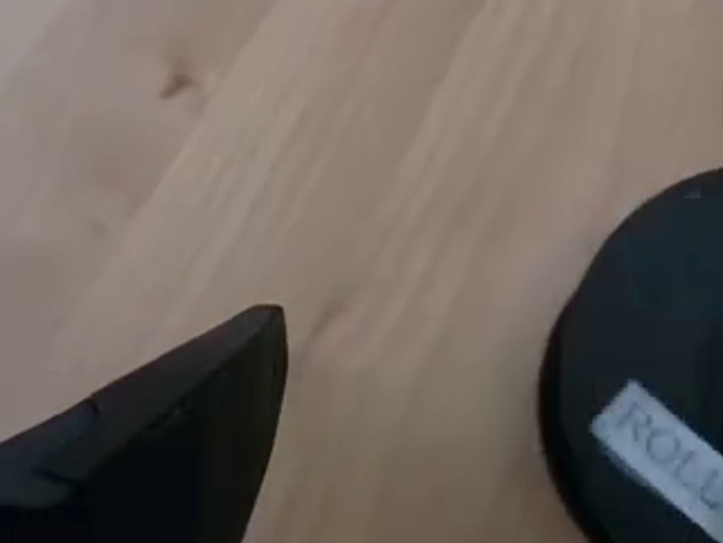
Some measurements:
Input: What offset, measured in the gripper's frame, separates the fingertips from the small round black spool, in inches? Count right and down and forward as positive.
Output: 1.1, -0.3, 0.4
